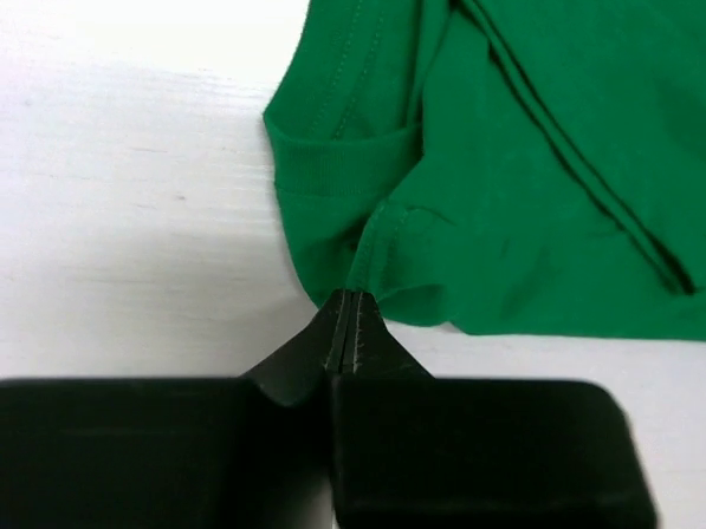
The approach depth from the fingertips to the green t-shirt at pixel 513,144 is about 5 centimetres.
The green t-shirt at pixel 513,144 lies to the gripper's right.
